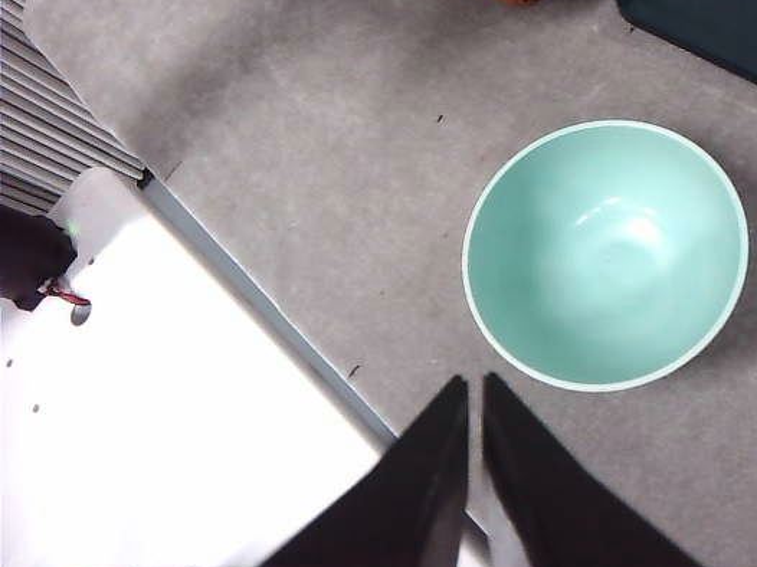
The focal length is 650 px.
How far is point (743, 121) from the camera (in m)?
0.325
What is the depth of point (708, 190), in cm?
28.5
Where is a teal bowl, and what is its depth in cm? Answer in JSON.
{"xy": [606, 241], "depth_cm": 32.9}
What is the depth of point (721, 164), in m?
0.324
